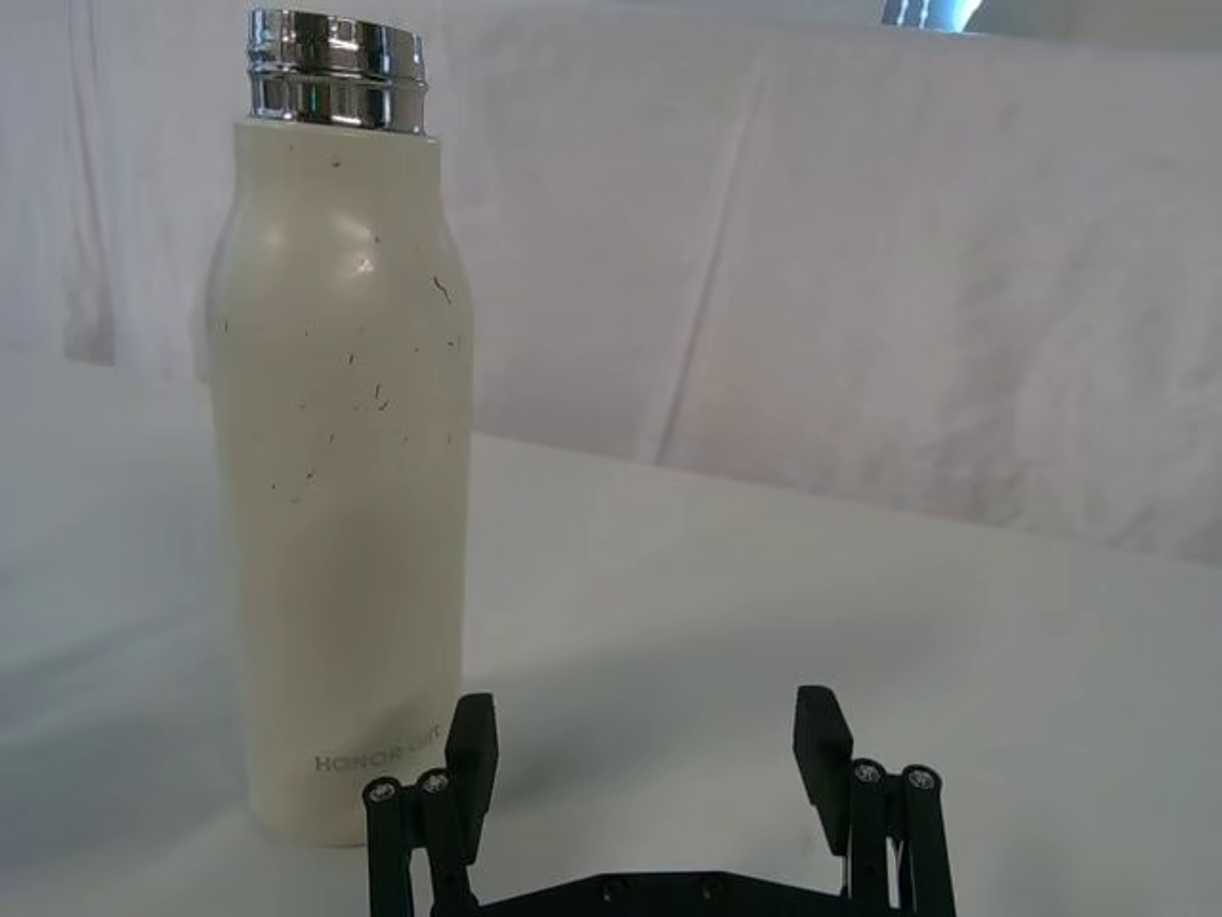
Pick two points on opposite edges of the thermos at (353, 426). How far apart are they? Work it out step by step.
Actual size ~ 6.2 cm
Endpoints: (214, 426), (470, 426)
Apparent size = 470 - 214 = 256 px
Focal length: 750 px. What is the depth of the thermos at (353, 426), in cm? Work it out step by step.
Depth = focal length * actual size / apparent size = 750 * 6.2 / 256 = 18.2 cm
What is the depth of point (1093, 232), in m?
0.49
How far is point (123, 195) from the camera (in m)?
0.64
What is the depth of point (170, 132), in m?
0.61
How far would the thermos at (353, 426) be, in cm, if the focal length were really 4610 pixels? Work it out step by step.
Depth = focal length * actual size / apparent size = 4610 * 6.2 / 256 = 111.6 cm
